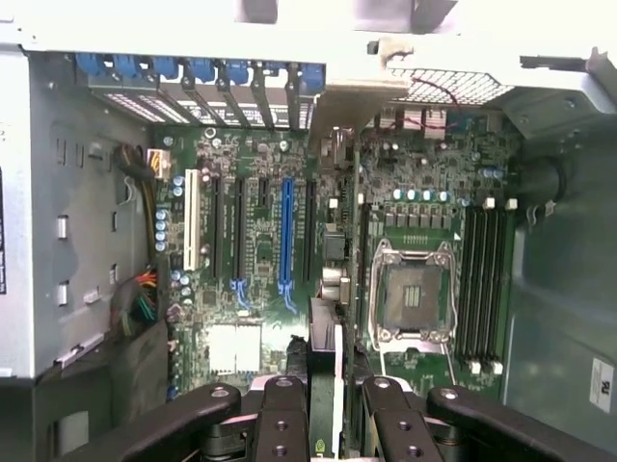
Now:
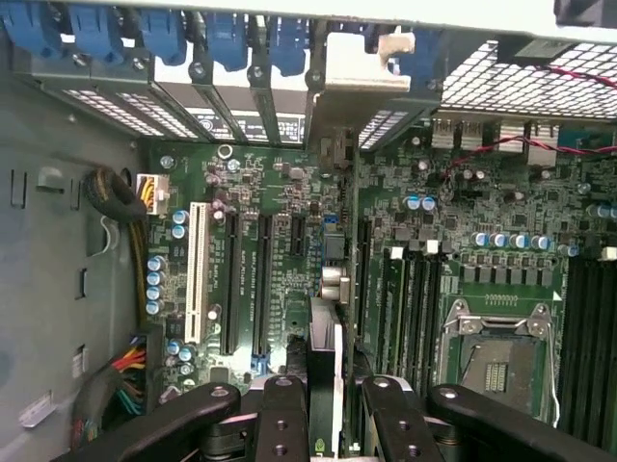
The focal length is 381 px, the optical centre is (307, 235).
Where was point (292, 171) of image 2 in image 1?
[259, 146]
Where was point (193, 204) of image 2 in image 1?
[187, 171]
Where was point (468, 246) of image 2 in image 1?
[390, 200]
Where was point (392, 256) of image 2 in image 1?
[330, 206]
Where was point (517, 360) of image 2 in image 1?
[427, 283]
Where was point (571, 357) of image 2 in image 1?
[465, 280]
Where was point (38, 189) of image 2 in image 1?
[89, 156]
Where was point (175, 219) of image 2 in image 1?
[175, 182]
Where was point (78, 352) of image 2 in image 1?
[112, 268]
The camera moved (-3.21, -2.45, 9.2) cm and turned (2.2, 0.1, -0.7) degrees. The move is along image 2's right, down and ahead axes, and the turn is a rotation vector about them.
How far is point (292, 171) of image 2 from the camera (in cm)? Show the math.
Match in image 1: (259, 146)
Lens distortion: small
With the camera's turn undone = (259, 146) rotated by (-2.2, -0.1, 0.7) degrees = (260, 161)
Shift in x = 260 − 292 = -32 px
Pixels from centre = 260 − 307 = -47 px
Depth = (focal length × move right − pixels from centre × move ahead) / shift = (381 × (-3.21) − (-47) × 9.2) / (-32) = (-1223.01 − (-432.4)) / (-32) = -790.61 / (-32) = 24.7 cm
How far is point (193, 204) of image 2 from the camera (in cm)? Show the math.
Match in image 1: (187, 171)
Lens distortion: small
With the camera's turn undone = (187, 171) rotated by (-2.2, -0.1, 0.7) degrees = (188, 184)
Shift in y = 184 − 204 = -20 px
Pixels from centre = 184 − 235 = -51 px
Depth = (focal length × move down − pixels from centre × move ahead) / shift = (381 × (-2.45) − (-51) × 9.2) / (-20) = (-933.45 − (-469.2)) / (-20) = -464.25 / (-20) = 23.2 cm
